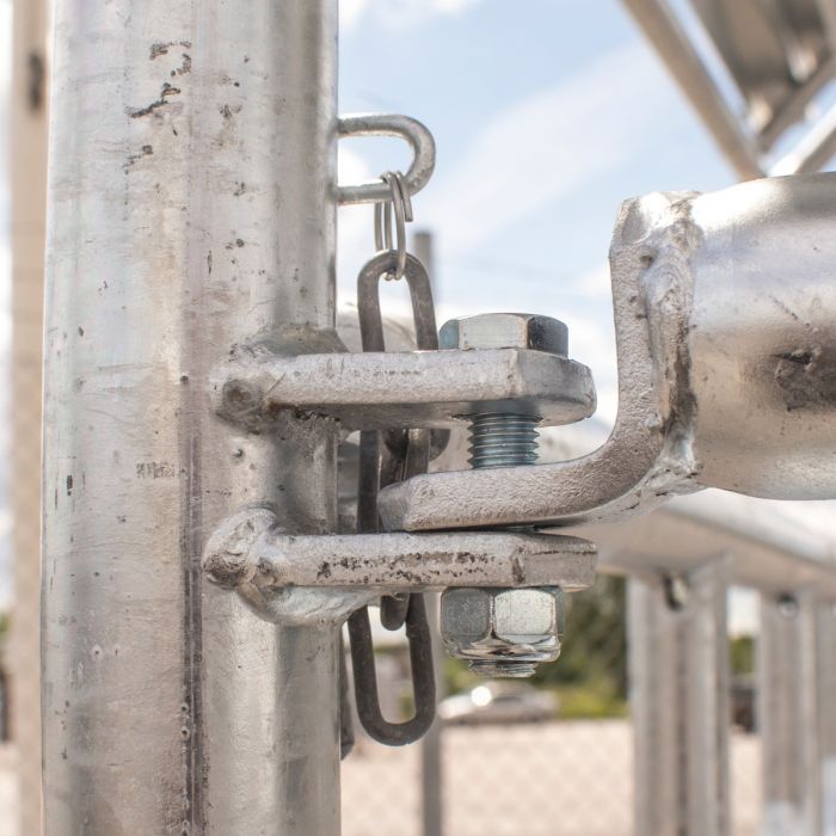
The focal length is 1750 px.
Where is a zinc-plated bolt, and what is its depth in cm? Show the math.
Location: (503, 453)
Endpoints: (499, 675), (506, 313)
Span in pixels = √((506 − 499)² + (675 − 313)²) = 362 px
Actual span ≈ 7.7 cm
Distance = focal length × actual span / span in pixels = 1750 × 7.7 / 362 = 37.2 cm
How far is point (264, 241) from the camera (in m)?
0.358
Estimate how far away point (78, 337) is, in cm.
36.0
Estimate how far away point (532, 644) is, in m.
0.370
